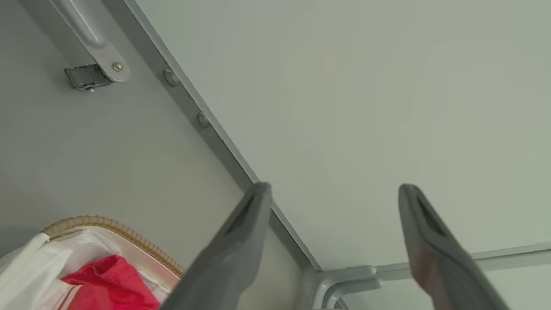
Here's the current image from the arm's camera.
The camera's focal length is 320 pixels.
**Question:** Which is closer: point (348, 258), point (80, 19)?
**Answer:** point (80, 19)

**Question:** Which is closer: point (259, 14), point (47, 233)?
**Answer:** point (47, 233)

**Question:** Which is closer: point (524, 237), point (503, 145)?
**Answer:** point (503, 145)

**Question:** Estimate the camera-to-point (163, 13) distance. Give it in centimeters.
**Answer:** 58.9cm

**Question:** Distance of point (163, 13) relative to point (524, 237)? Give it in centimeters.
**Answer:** 88.4cm

